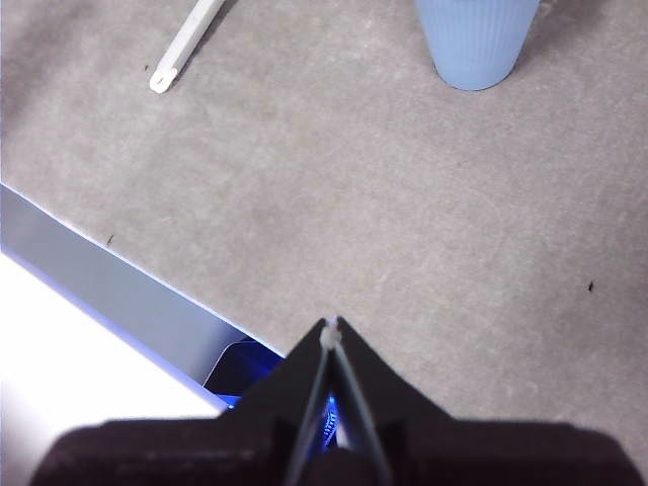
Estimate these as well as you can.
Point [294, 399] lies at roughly 3.4 in from the camera.
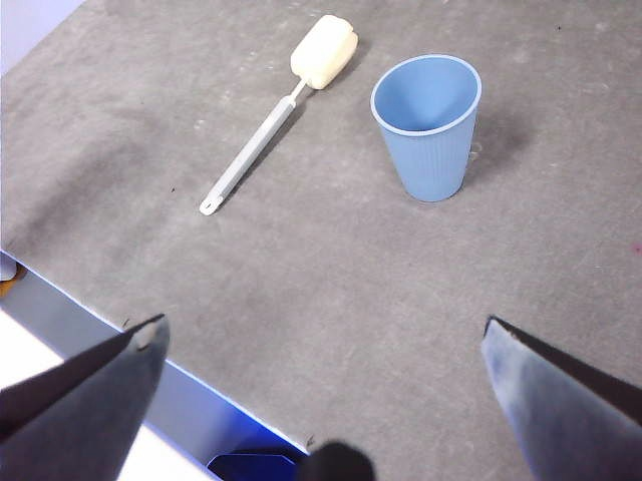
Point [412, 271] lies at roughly 15.3 in from the camera.
